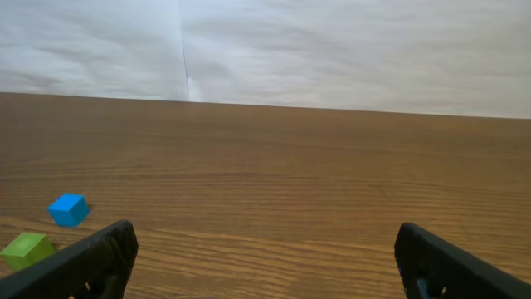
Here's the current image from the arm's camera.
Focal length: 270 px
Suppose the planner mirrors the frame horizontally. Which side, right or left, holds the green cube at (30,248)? Right.
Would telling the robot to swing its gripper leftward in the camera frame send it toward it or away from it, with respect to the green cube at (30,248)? Toward it.
